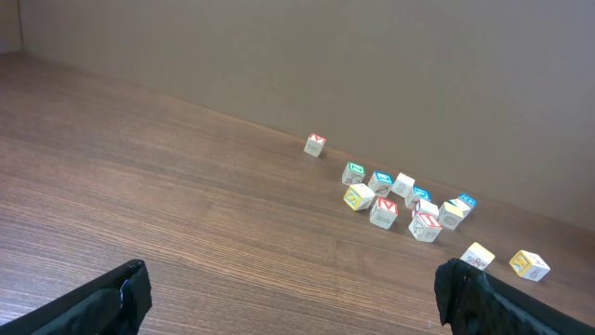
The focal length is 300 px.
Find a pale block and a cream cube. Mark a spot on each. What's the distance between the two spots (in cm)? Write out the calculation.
Pale block: pixel (385, 210), depth ~ 43.3 cm
Cream cube: pixel (476, 256), depth ~ 40.7 cm
Offset in the image plane ~ 13.1 cm
Depth offset = 43.3 - 40.7 = 2.6 cm
Total distance = sqrt(offset in the image plane**2 + depth offset**2) = sqrt(13.1**2 + 2.6**2) = 13.4 cm
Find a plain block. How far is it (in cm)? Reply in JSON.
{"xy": [314, 143], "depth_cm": 56.9}
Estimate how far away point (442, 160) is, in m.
0.642
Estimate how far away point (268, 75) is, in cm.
58.3
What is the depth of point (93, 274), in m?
0.246
